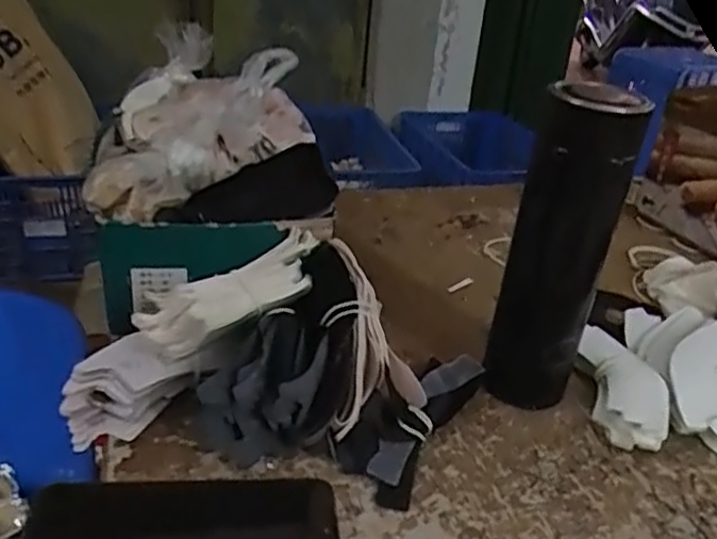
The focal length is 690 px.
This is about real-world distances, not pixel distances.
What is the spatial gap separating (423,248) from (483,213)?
116 millimetres

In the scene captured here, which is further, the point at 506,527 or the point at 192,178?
the point at 192,178

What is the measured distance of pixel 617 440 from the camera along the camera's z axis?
476 mm

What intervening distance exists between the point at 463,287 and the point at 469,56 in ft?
7.672

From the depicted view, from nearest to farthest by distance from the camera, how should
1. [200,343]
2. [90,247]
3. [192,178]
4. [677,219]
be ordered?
[200,343]
[192,178]
[677,219]
[90,247]

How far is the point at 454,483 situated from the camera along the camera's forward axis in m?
0.435

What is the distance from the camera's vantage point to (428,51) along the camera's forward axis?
2774 millimetres

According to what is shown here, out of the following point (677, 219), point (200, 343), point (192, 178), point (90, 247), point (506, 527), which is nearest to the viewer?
point (506, 527)

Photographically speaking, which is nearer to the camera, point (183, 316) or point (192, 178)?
point (183, 316)

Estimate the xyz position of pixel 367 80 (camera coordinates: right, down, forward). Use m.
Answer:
(0.038, -0.785, 2.852)

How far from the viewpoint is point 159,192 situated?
1.743ft

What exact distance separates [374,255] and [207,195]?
20.3 cm

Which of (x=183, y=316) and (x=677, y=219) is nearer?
(x=183, y=316)

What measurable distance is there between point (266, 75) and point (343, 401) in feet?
1.093

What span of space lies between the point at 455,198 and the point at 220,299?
1.511 feet

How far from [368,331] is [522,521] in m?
0.151

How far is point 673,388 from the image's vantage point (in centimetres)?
50.8

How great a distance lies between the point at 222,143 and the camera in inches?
21.62

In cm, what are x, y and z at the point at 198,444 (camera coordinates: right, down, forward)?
(-10.2, 11.1, 43.6)

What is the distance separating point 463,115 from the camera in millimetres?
2847

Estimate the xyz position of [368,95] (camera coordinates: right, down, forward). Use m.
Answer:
(0.041, -0.712, 2.808)

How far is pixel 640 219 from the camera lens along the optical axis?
81.3 centimetres

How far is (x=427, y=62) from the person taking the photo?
276.7cm
